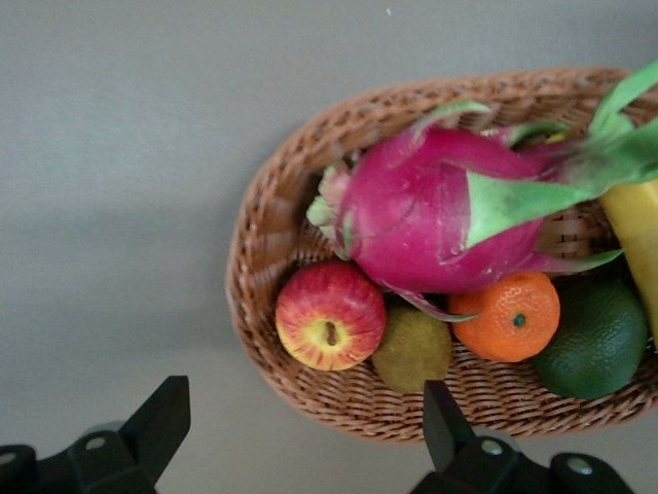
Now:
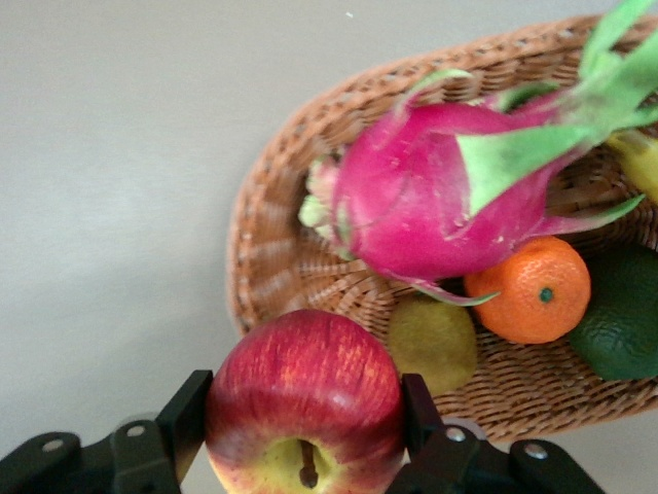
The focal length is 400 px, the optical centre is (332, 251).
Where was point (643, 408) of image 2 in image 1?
[587, 427]
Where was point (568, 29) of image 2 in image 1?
[586, 77]
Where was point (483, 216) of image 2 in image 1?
[478, 249]
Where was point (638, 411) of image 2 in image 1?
[583, 429]
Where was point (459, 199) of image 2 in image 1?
[458, 230]
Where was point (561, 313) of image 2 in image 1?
[529, 339]
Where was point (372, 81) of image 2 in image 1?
[396, 96]
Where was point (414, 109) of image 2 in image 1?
[430, 132]
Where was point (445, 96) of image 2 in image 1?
[460, 119]
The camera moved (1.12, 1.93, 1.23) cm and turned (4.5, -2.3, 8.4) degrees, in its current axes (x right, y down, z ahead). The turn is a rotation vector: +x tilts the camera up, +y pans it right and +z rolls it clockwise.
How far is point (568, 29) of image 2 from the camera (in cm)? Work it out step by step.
In image 1: (586, 77)
Lens distortion: small
Corrected for the turn = (586, 77) rotated by (-4.5, 2.3, -8.4) degrees = (574, 74)
Shift in y = 74 - 29 = 45 px
Pixels from centre = 74 - 251 = -177 px
Depth = (focal length * move down - pixels from centre * move ahead) / shift = (400 * 1.93 - (-177) * 1.23) / 45 = (772 - (-217.71)) / 45 = 989.71 / 45 = 22.0 cm
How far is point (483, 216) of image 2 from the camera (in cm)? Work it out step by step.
In image 1: (478, 249)
Lens distortion: small
Corrected for the turn = (478, 249) rotated by (-4.5, 2.3, -8.4) degrees = (497, 258)
Shift in y = 258 - 216 = 42 px
Pixels from centre = 258 - 251 = 7 px
Depth = (focal length * move down - pixels from centre * move ahead) / shift = (400 * 1.93 - 7 * 1.23) / 42 = (772 - 8.61) / 42 = 763.39 / 42 = 18.2 cm
